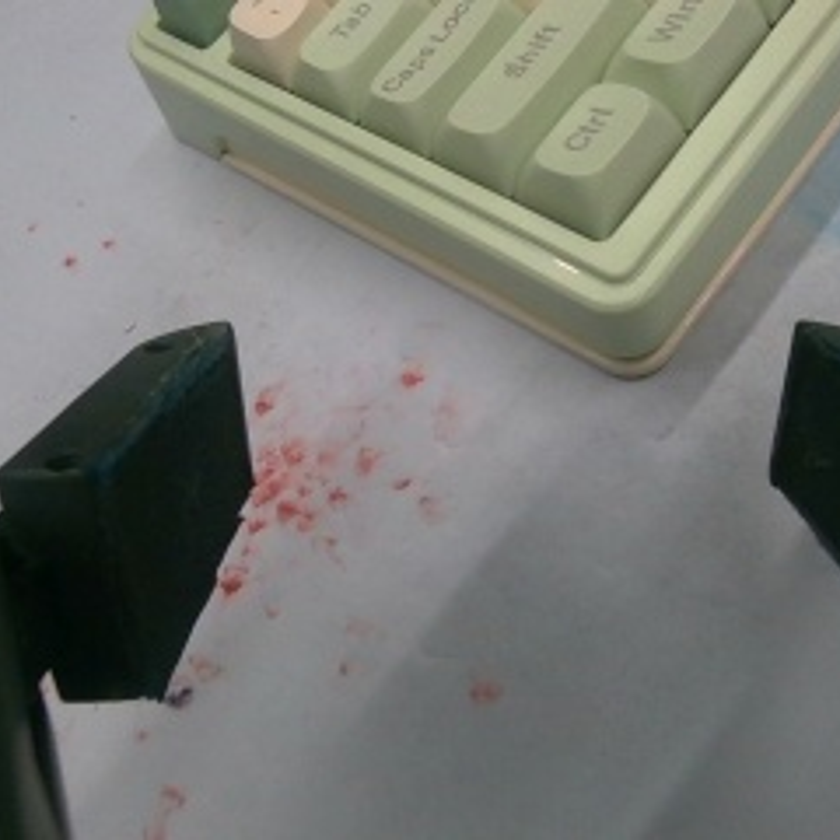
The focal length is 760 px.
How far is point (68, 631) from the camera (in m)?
0.075
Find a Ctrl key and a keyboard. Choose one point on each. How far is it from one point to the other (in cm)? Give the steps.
Ctrl key: pixel (610, 148), depth ≈ 11.2 cm
Keyboard: pixel (561, 148), depth ≈ 11.5 cm
Offset in the image plane ≈ 0.7 cm
Depth offset = 11.5 − 11.2 = 0.3 cm
Distance = √(offset in the image plane² + depth offset²) = √(0.7² + 0.3²) = 0.8 cm
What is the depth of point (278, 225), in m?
0.173
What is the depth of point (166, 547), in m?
0.083
